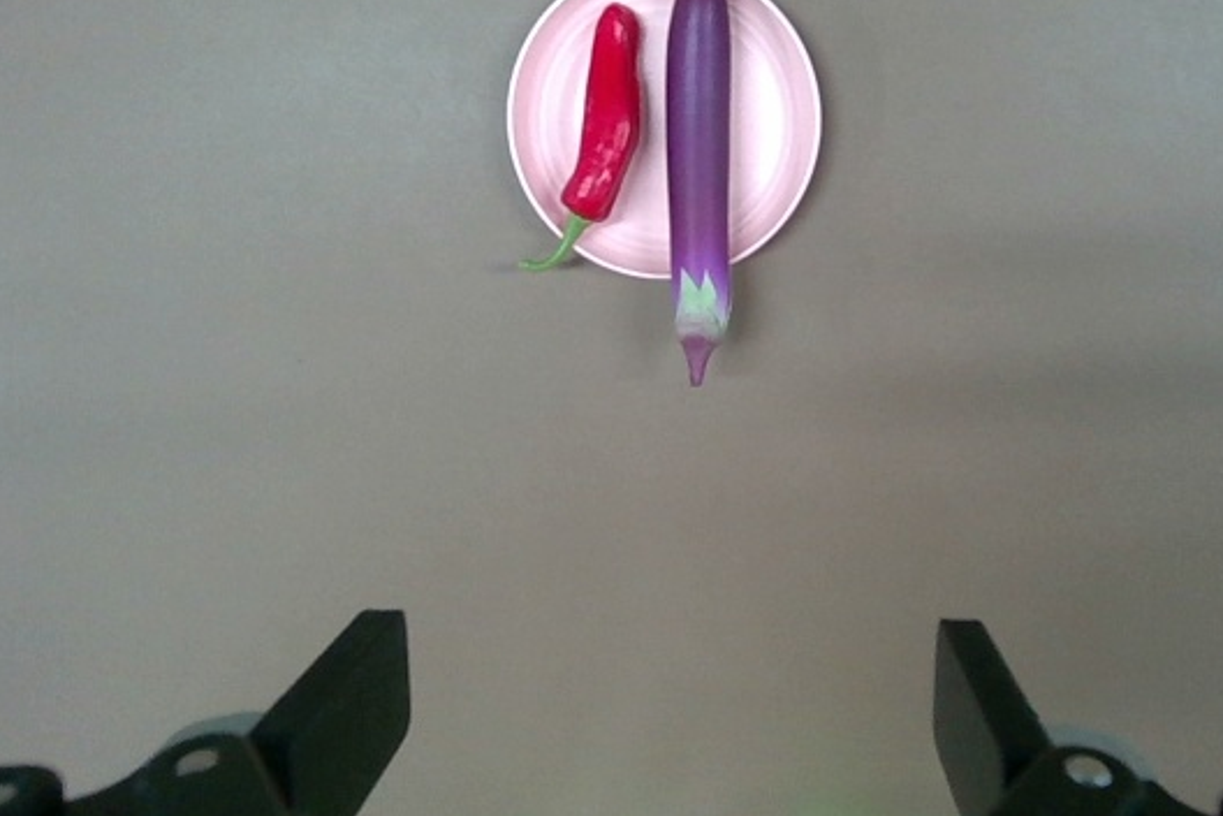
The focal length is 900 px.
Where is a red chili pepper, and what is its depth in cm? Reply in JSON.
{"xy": [612, 100], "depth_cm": 54.6}
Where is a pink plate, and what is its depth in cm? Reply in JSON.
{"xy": [777, 96], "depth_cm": 57.6}
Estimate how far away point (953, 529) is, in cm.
63.8
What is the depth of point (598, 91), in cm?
54.7
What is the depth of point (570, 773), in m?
0.69
